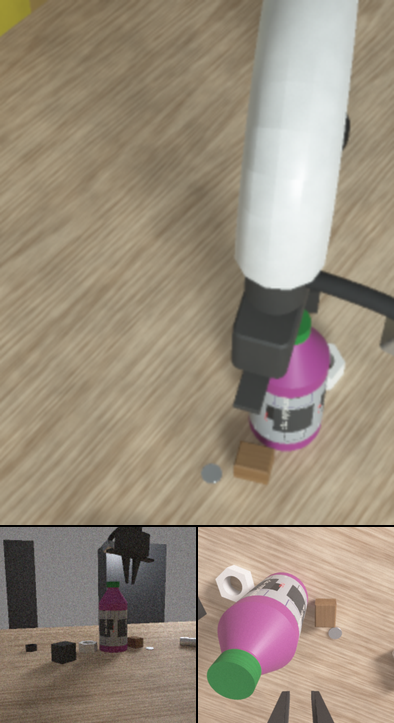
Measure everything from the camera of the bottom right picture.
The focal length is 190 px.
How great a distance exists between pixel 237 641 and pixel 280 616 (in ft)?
0.118

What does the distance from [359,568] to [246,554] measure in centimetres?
13.9

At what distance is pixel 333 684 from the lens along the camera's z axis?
31.3 cm

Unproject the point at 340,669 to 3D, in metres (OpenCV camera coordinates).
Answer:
(0.068, 0.068, 0.298)

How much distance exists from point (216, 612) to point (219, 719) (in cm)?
24.1

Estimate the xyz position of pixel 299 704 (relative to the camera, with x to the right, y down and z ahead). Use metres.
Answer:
(0.006, 0.142, 0.344)

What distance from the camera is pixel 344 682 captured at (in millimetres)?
309

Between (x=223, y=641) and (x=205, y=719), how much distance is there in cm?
34.5

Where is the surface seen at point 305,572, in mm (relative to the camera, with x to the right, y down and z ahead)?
(11, -66, 240)

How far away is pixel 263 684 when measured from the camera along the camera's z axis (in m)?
0.334

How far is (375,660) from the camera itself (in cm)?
28.2

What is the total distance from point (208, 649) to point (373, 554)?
279 millimetres

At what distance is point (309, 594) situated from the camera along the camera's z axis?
9.89 inches

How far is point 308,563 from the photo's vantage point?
23.4 centimetres

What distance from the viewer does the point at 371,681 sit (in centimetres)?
30.0

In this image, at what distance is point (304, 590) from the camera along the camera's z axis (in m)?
0.234

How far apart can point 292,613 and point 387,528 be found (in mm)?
147

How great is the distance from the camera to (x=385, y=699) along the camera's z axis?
0.312 meters
